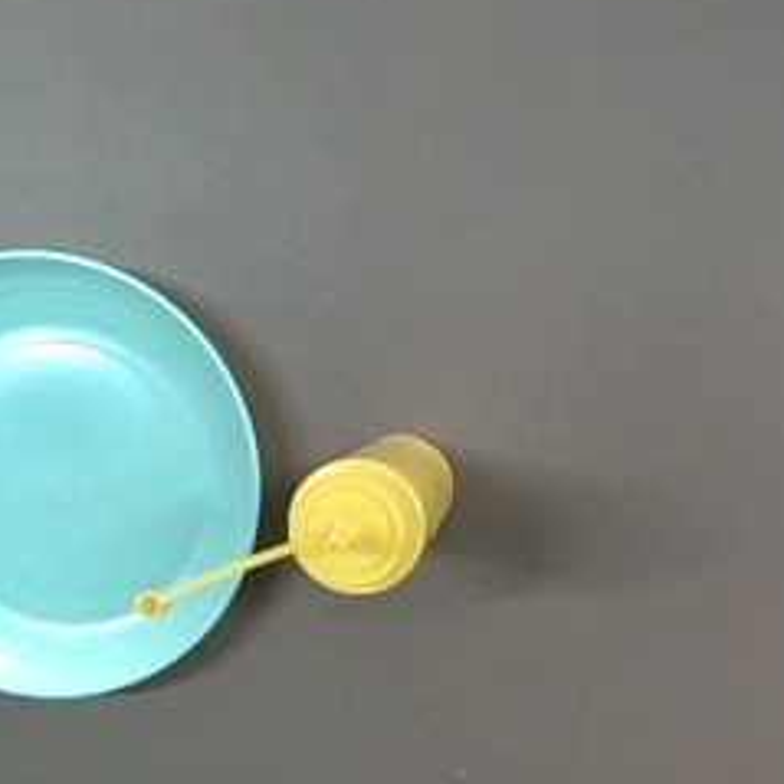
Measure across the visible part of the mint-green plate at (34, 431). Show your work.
True size: about 19.8 cm
Edges: (39, 254), (39, 697)
Size in pixels = 697 - 254 = 443 px
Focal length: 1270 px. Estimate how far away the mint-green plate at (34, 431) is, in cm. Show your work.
Depth = focal length * true size / size in pixels = 1270 * 19.8 / 443 = 56.8 cm
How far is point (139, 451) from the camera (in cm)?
57.6
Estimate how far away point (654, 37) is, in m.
0.548
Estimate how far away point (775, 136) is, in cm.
55.3
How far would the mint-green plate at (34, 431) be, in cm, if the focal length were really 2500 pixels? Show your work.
Depth = focal length * true size / size in pixels = 2500 * 19.8 / 443 = 111.7 cm
